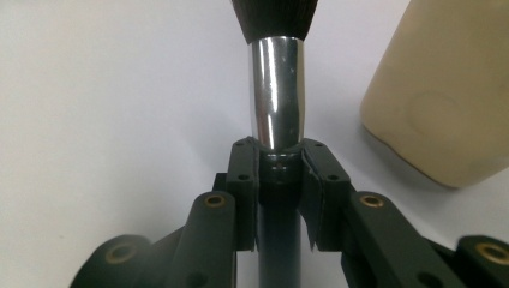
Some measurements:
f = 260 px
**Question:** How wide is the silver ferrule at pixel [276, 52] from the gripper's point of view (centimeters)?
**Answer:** 1.7

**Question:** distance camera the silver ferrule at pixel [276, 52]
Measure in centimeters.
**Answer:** 7.8

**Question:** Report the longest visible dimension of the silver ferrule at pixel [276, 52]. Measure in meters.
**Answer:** 0.034

